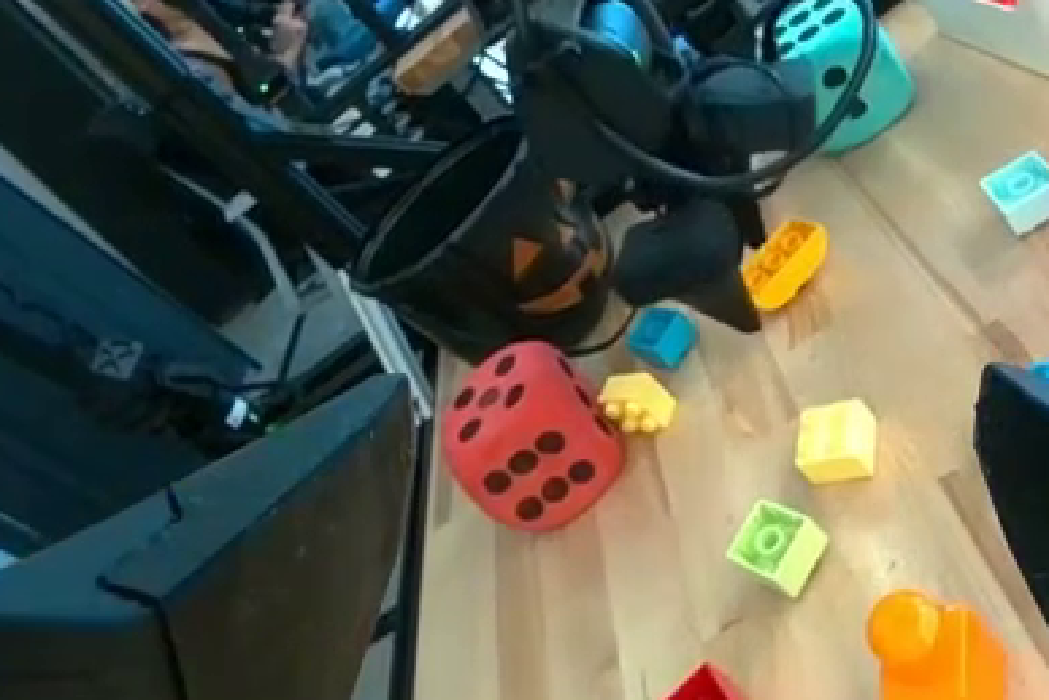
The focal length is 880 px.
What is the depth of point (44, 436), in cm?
281.8
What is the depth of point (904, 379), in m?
0.44
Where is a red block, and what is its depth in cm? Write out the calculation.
Position in the image: (531, 436)
Edges: (471, 376), (589, 506)
Size in the image = √((589 − 471)² + (506 − 376)²) = 176 px
Real size ≈ 10.4 cm
Distance = focal length × real size ÷ size in the image = 880 × 10.4 ÷ 176 = 52.0 cm
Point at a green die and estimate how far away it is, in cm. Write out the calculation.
Position in the image: (777, 550)
Edges: (745, 525), (815, 566)
Size in the image = √((815 − 745)² + (566 − 525)²) = 81 px
Real size ≈ 3.7 cm
Distance = focal length × real size ÷ size in the image = 880 × 3.7 ÷ 81 = 40.2 cm
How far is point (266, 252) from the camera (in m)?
3.37
